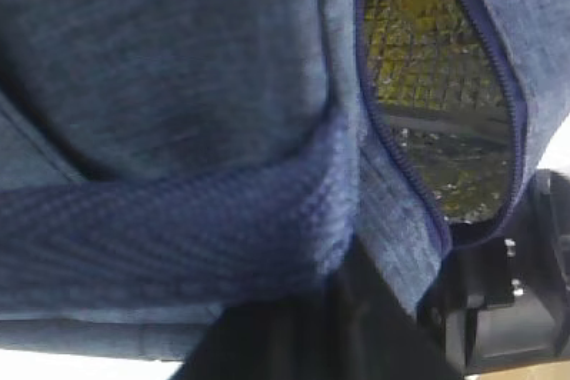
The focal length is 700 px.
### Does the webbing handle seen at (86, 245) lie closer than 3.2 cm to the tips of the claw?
no

